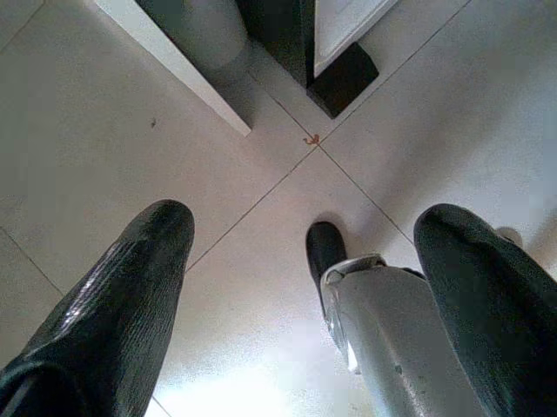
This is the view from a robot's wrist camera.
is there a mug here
No.
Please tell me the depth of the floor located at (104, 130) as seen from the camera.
26.1 inches.
